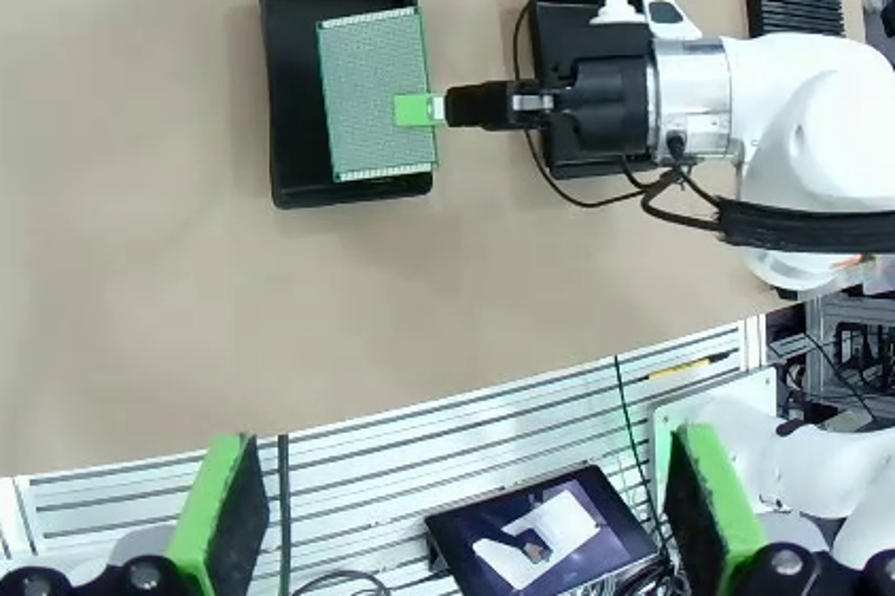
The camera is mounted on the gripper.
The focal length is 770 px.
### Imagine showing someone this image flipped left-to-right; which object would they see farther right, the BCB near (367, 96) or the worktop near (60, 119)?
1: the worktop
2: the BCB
1

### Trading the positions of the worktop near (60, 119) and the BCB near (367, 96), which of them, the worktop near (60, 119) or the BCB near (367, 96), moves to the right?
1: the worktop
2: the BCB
1

